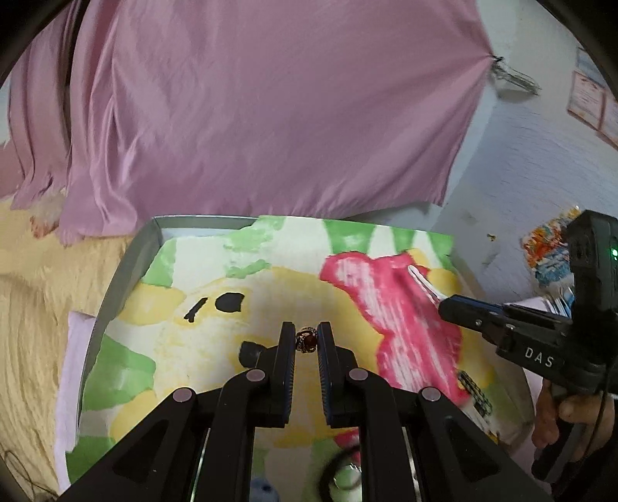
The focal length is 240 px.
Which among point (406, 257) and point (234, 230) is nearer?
point (234, 230)

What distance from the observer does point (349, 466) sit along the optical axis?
0.352 ft

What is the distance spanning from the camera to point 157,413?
0.055m

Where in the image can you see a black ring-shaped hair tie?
(340, 471)

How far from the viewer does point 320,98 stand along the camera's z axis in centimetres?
61.9

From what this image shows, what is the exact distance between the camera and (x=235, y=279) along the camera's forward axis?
0.188 m

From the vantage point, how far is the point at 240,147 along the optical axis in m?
0.655

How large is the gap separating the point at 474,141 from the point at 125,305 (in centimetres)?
143.6

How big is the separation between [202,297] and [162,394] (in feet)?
0.265

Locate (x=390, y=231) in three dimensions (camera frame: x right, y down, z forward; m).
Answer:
(0.089, -0.040, 0.239)

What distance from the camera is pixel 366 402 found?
6.5 cm

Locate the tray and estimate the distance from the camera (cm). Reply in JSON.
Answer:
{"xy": [128, 266], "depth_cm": 14.4}

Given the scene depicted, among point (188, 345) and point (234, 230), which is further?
point (234, 230)

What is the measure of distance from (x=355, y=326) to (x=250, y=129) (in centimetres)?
68.5

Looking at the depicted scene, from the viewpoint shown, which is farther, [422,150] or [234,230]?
[422,150]

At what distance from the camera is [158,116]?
479mm

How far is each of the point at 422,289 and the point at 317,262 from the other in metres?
0.118

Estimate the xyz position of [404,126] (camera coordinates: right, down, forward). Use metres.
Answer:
(0.371, -0.535, 0.720)

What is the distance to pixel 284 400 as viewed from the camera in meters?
0.072
